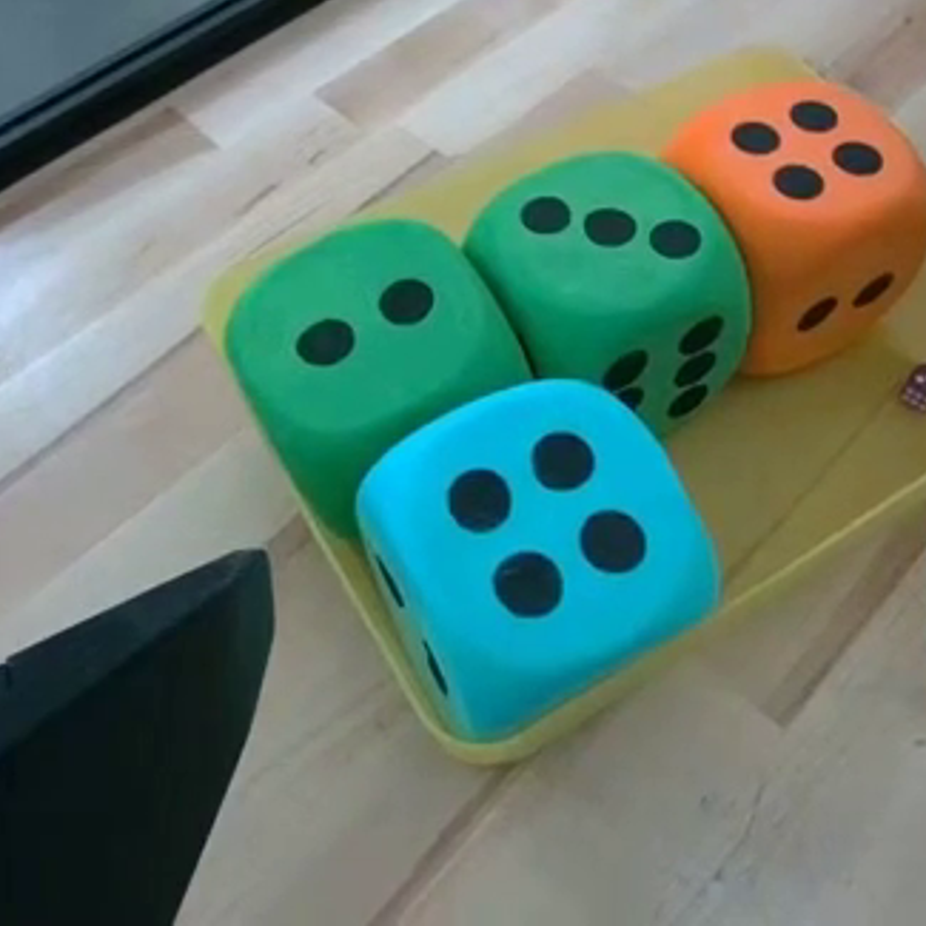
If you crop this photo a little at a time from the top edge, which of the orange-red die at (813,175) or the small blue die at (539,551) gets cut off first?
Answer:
The orange-red die.
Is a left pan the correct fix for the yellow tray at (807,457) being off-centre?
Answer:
No.
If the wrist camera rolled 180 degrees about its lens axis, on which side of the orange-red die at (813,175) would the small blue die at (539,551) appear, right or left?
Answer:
Right.
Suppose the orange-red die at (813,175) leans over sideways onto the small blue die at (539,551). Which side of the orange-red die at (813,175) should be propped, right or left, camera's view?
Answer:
Left.
